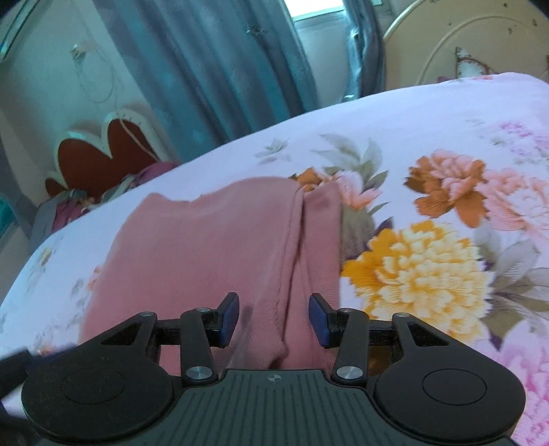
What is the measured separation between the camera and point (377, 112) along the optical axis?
1.118 feet

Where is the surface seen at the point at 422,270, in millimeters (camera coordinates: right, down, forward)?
(110, 25, 164)

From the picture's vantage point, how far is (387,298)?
163 mm

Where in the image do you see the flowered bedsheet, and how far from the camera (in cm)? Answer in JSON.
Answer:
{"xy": [429, 113], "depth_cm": 29.2}

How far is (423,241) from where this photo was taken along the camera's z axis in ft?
0.588

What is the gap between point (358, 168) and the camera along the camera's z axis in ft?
0.887

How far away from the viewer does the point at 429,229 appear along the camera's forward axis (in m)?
0.183

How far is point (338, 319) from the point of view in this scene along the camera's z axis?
10.1cm

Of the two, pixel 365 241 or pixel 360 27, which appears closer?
pixel 365 241

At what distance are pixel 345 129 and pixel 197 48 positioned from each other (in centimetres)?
104.2

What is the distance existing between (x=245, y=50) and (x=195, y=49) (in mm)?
240

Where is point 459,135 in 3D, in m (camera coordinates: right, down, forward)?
(0.236, -0.128, 0.240)

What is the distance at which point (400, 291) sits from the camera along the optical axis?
16.2 cm

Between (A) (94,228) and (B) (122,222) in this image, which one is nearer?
(B) (122,222)

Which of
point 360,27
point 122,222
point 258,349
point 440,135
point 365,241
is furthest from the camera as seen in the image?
point 360,27

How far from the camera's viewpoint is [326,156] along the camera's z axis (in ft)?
1.012

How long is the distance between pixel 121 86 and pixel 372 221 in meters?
1.579

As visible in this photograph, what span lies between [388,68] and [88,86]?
5.609 feet

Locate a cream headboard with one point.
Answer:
[474,45]
